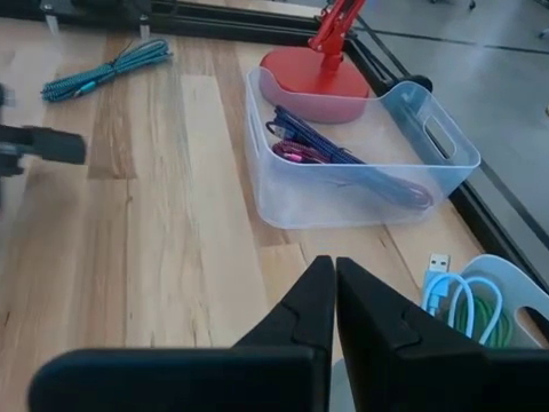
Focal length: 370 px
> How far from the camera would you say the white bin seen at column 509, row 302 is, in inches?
Its depth is about 9.1 in.
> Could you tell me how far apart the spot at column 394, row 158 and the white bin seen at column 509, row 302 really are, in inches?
It comes to 8.5 in.
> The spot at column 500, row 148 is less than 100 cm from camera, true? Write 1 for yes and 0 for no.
0
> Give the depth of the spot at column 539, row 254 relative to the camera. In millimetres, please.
Close to 1644 mm.
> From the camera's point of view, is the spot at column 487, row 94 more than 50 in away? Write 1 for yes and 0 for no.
1
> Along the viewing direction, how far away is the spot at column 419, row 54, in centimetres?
Around 297.8 cm.
